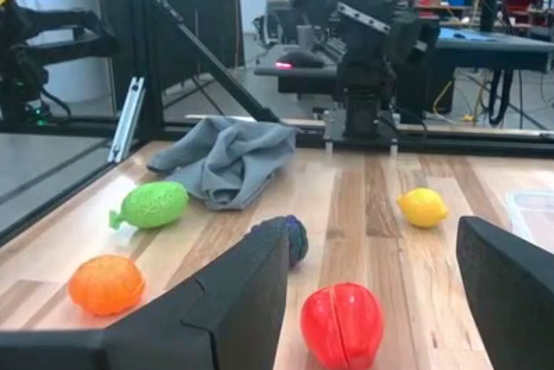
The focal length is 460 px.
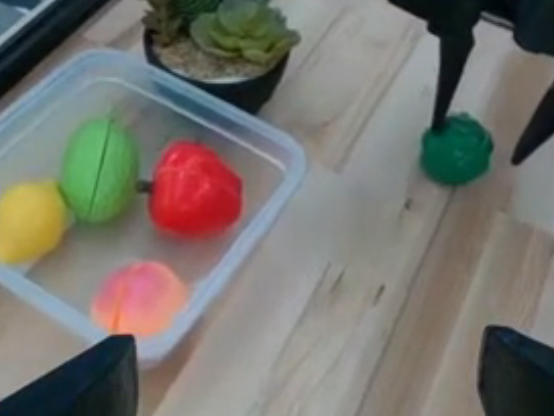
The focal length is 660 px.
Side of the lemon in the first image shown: right.
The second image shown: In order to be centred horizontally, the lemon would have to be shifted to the right.
